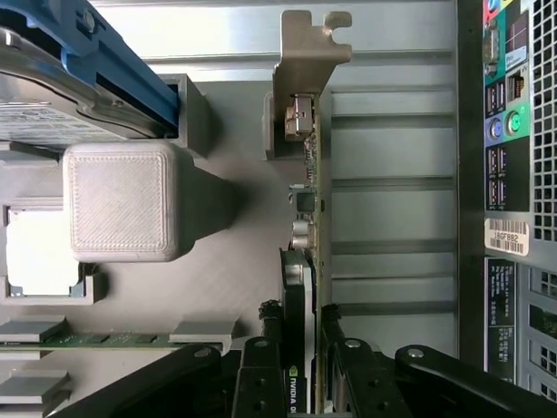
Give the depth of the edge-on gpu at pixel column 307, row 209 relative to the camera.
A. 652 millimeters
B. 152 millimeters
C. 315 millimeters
B. 152 millimeters
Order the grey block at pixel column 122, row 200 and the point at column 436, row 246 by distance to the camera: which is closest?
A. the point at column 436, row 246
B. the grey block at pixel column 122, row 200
B. the grey block at pixel column 122, row 200
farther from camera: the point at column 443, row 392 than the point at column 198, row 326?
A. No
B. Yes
A. No
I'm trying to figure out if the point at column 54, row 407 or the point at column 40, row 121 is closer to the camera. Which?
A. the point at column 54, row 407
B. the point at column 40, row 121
B. the point at column 40, row 121
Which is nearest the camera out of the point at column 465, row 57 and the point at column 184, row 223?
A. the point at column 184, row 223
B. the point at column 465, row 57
A. the point at column 184, row 223
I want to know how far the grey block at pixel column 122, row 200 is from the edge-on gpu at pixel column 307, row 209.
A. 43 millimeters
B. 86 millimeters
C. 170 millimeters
B. 86 millimeters
